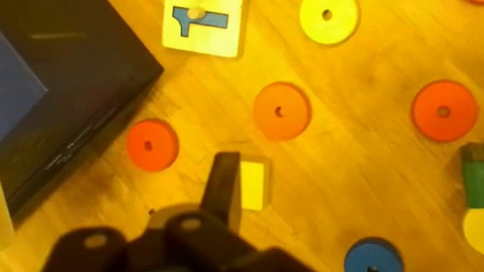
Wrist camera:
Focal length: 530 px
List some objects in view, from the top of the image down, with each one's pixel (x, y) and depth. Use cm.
- orange disc: [443, 110], 32.4 cm
- orange disc: [282, 110], 35.2 cm
- orange disc: [152, 145], 37.2 cm

